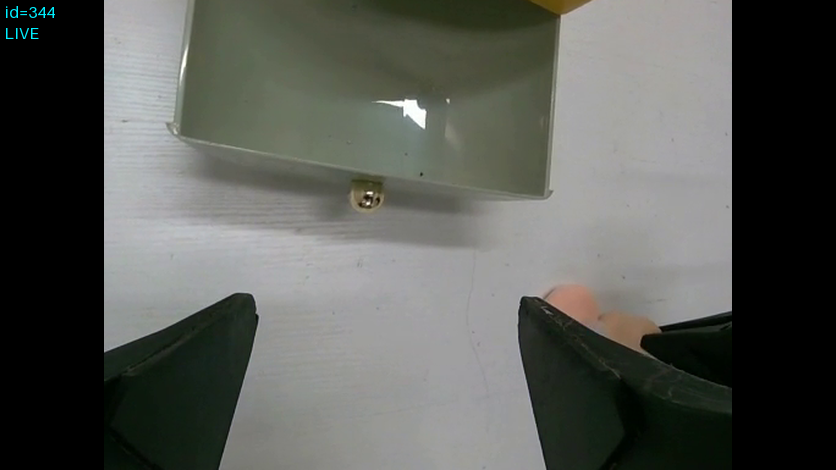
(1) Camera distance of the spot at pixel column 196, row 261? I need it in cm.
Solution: That's 29.7 cm.
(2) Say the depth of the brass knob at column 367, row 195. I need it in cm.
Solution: That's 28.5 cm.
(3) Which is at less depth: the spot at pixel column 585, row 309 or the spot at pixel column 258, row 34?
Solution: Closer: the spot at pixel column 258, row 34
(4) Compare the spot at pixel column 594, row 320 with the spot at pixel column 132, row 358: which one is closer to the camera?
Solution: The spot at pixel column 132, row 358 is closest.
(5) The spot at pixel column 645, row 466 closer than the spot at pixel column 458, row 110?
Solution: yes
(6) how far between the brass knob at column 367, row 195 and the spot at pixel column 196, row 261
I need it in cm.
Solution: The distance is about 11.7 cm.
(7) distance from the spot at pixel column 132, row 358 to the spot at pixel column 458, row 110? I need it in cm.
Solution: About 31.4 cm apart.
